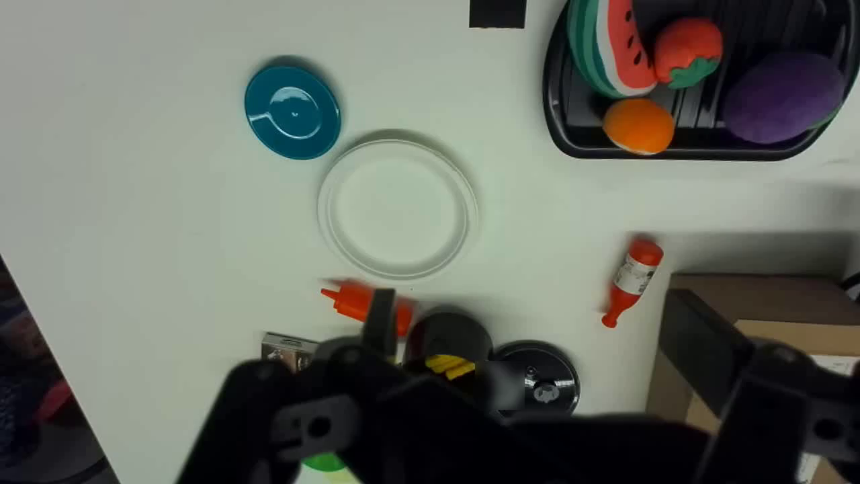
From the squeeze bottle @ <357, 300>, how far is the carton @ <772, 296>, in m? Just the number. 0.444
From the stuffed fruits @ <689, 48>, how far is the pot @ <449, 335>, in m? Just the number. 0.366
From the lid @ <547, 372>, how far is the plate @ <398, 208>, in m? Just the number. 0.286
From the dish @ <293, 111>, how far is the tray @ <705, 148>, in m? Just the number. 0.401
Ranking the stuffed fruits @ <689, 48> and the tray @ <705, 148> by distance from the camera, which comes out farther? tray
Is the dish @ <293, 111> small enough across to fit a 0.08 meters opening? No
